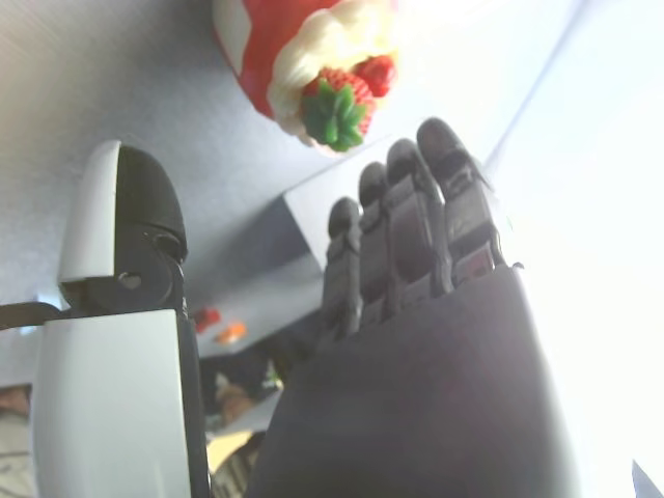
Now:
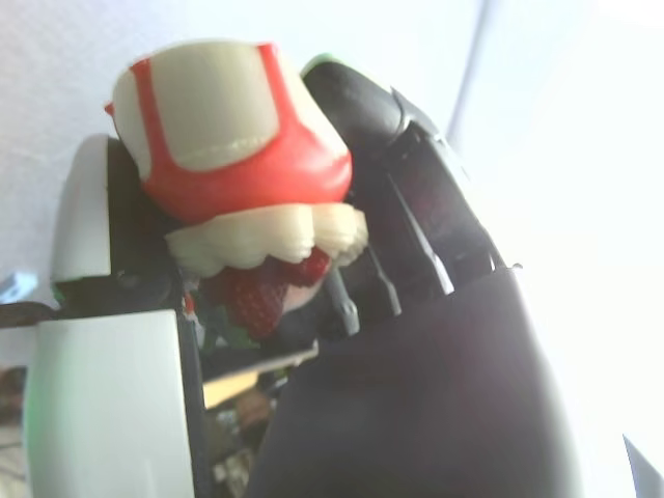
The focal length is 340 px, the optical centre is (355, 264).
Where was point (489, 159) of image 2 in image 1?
[533, 185]
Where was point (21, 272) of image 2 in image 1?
[43, 294]
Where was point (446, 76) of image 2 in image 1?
[508, 100]
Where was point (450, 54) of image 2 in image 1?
[519, 79]
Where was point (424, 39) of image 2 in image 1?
[501, 64]
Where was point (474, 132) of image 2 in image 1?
[521, 157]
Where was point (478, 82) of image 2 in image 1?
[537, 108]
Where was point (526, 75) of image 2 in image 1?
[596, 107]
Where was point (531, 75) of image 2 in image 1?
[602, 107]
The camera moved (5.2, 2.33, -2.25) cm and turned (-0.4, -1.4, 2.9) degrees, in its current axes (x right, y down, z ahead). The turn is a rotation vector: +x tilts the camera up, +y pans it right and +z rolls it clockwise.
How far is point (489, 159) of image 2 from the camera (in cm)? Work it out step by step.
In image 1: (533, 185)
Lens distortion: small
Corrected for the turn = (533, 185) rotated by (0.4, 1.4, -2.9) degrees = (540, 172)
Disparity in x = 540 - 489 = 51 px
Pixels from centre = 540 - 355 = 185 px
Depth = (focal length * move right - pixels from centre * move ahead) / disparity = (340 * 5.2 - 185 * (-2.25)) / 51 = (1768 - (-416.25)) / 51 = 2184.25 / 51 = 42.8 cm
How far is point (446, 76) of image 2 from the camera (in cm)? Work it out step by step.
In image 1: (508, 100)
Lens distortion: small
Corrected for the turn = (508, 100) rotated by (0.4, 1.4, -2.9) degrees = (510, 87)
Disparity in x = 510 - 446 = 64 px
Pixels from centre = 510 - 355 = 155 px
Depth = (focal length * move right - pixels from centre * move ahead) / disparity = (340 * 5.2 - 155 * (-2.25)) / 64 = (1768 - (-348.75)) / 64 = 2116.75 / 64 = 33.1 cm
